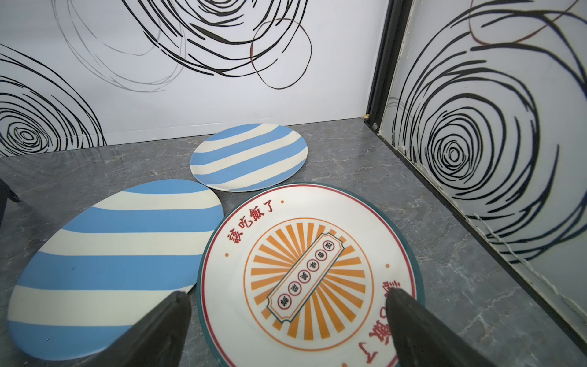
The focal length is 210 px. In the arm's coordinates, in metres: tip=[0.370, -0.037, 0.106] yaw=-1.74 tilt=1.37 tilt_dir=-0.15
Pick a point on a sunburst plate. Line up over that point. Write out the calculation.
Sunburst plate: at (304, 270)
Spot straight below the gripper: (295, 364)
Gap right in the image ≈ 0.010 m
Gap up in the image ≈ 0.071 m
Image right, in the arm's axes = (cos(yaw), sin(yaw)) = (cos(-1.74), sin(-1.74)) = (-0.168, -0.986)
Image up, in the arm's axes = (-sin(yaw), cos(yaw)) = (0.986, -0.168)
Move = gap right × image right + gap up × image up = 0.010 × (-0.168, -0.986) + 0.071 × (0.986, -0.168) = (0.068, -0.022) m
Target = tip + move = (0.370, -0.037) + (0.068, -0.022) = (0.438, -0.059) m
Distance to move = √(0.068² + (-0.022)²) = 0.071 m
Lined up before moving (within 0.02 m)? 0.071 ≥ 0.02, so no
